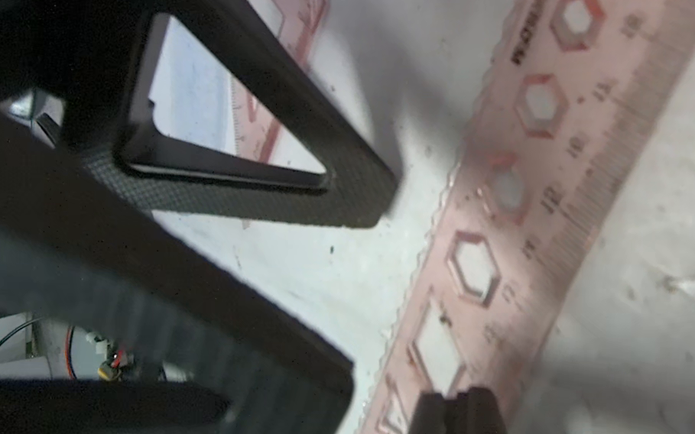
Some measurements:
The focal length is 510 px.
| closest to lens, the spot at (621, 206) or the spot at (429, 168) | the spot at (621, 206) |
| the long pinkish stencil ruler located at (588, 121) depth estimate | 8 centimetres |
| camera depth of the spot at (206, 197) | 13 centimetres |
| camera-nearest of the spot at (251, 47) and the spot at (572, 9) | the spot at (572, 9) |
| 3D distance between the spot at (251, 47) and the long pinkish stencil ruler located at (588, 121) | 7 centimetres |
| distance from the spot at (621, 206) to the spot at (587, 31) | 3 centimetres |
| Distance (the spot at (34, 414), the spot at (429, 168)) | 7 centimetres |
